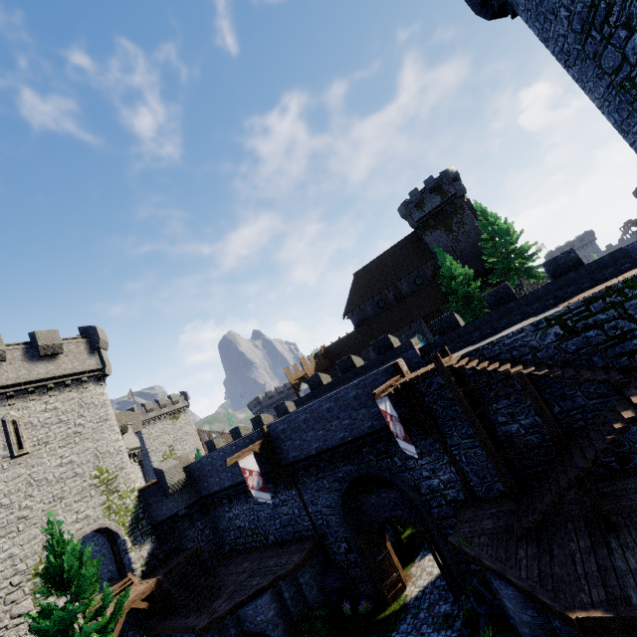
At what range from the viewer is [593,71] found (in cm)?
838

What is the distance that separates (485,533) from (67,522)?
2283cm

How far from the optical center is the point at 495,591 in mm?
11102

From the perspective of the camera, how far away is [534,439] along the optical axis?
12.9 metres

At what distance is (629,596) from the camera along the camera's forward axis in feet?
24.1

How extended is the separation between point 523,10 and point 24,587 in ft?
107

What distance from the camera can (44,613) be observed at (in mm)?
11414

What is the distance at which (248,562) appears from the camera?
1997cm

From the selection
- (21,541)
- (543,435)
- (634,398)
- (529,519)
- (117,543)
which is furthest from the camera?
(117,543)

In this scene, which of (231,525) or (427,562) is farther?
(231,525)

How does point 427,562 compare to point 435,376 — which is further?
point 427,562

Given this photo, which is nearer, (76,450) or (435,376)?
(435,376)

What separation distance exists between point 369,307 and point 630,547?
38.2 meters

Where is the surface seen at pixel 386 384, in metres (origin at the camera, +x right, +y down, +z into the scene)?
(2.84, 2.76, 13.27)

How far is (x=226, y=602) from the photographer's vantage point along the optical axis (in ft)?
54.0

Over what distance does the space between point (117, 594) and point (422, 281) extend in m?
40.7

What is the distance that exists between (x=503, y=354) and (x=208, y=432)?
6575cm

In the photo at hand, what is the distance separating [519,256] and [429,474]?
24738 mm

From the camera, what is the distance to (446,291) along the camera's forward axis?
124 feet

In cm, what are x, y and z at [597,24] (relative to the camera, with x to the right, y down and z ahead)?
(634, -668, 724)

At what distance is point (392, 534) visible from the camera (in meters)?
20.4

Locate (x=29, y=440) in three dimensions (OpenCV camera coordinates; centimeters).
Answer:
(-1782, 751, 1962)

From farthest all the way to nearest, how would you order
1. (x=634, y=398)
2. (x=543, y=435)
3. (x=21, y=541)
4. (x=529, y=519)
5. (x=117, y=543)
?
(x=117, y=543), (x=21, y=541), (x=543, y=435), (x=529, y=519), (x=634, y=398)
